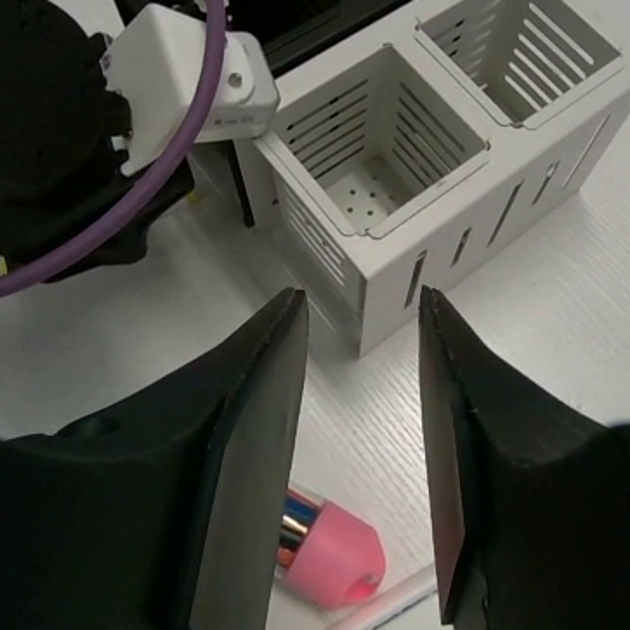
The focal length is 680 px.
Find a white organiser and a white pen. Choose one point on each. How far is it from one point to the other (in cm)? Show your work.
White organiser: at (415, 150), depth ~ 38.3 cm
White pen: at (415, 589), depth ~ 34.6 cm
Gap in the image plane ~ 22.9 cm
Depth gap = 38.3 - 34.6 = 3.7 cm
Total distance = sqrt(gap in the image plane**2 + depth gap**2) = sqrt(22.9**2 + 3.7**2) = 23.2 cm
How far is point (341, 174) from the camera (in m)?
0.417
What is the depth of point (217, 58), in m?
0.254
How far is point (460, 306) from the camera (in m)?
0.416
